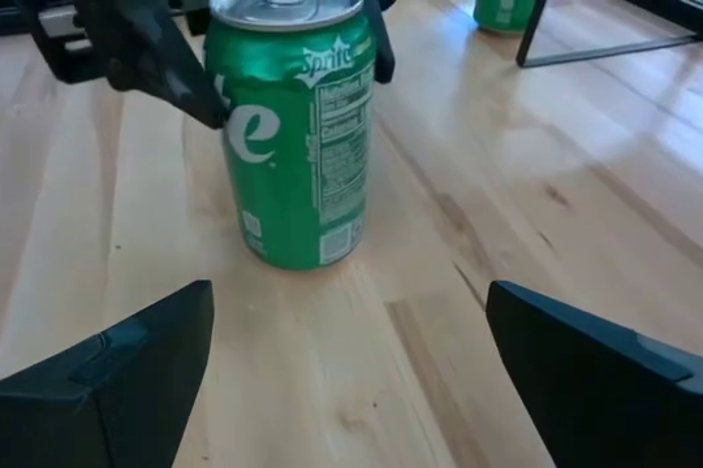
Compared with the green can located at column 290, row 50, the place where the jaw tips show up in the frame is lower.
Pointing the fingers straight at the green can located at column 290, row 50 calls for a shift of 2.2 centimetres left and 6.3 centimetres up.
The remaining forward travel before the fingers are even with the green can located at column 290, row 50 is 6.2 centimetres.
